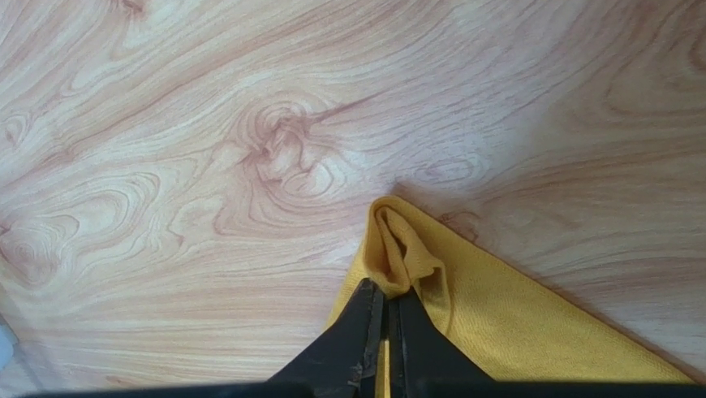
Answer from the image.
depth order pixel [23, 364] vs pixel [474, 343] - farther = Pixel [23, 364]
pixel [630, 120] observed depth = 3.9 in
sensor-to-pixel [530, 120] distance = 4.4 in
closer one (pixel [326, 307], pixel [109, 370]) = Pixel [326, 307]
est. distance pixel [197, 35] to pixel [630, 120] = 4.8 in
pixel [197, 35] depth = 6.4 in
